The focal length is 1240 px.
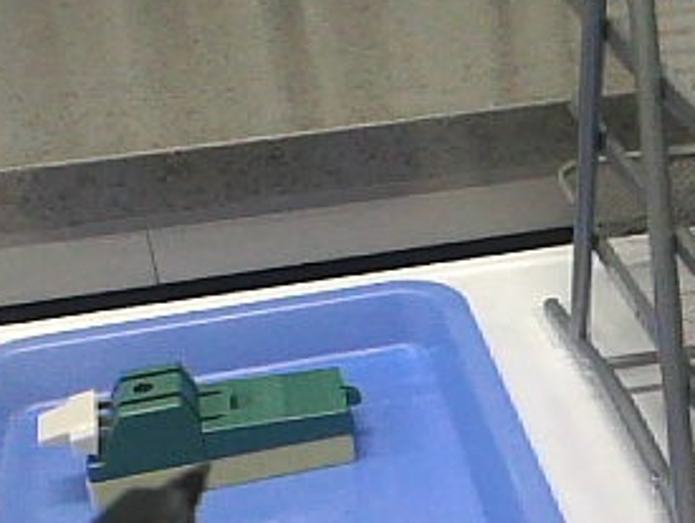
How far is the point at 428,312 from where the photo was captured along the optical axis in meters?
0.650

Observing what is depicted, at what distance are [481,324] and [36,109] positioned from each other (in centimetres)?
31.4

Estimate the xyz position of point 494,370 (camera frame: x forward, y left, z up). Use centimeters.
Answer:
(57.7, -6.9, -5.1)

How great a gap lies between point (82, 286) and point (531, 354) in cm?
27.1

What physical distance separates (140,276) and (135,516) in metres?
0.641

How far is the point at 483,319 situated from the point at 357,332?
2.85 inches

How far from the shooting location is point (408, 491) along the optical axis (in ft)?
1.786

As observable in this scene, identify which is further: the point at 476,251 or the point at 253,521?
the point at 476,251

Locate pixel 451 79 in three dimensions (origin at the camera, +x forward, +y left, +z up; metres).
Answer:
(0.763, -0.064, 0.112)

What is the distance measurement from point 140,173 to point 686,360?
14.00 inches

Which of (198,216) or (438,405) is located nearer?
(438,405)

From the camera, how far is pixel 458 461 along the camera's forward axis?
0.559 m

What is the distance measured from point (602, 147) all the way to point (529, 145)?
168 millimetres

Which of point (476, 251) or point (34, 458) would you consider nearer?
point (34, 458)

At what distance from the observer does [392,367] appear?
0.641m

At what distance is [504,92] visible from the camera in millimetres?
729

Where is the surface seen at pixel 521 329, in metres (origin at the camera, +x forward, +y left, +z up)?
(0.664, -0.094, -0.037)

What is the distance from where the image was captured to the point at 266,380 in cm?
58.6

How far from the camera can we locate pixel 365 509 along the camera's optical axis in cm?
53.7

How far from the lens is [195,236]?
0.729m

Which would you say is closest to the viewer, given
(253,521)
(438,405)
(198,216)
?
(253,521)

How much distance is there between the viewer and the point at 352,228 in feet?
2.418

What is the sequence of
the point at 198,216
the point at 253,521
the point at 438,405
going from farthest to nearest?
the point at 198,216 > the point at 438,405 > the point at 253,521
